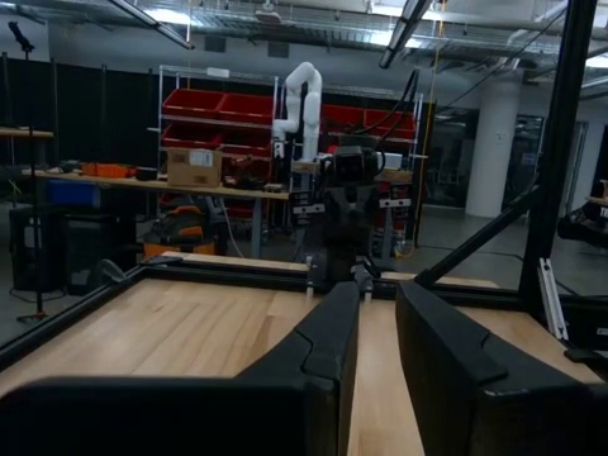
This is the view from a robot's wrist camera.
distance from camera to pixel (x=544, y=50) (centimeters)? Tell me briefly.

Relative to the camera, pixel (x=544, y=50) sits at a depth of 446.0 cm.

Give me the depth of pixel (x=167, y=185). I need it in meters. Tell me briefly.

From the lens, pixel (x=167, y=185) is about 2.890 m away.

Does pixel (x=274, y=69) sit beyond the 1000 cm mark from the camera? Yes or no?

No

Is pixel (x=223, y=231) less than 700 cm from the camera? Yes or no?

Yes

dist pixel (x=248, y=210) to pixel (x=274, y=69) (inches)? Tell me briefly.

The distance of pixel (x=248, y=210) from pixel (x=274, y=69) is about 91.1 in.

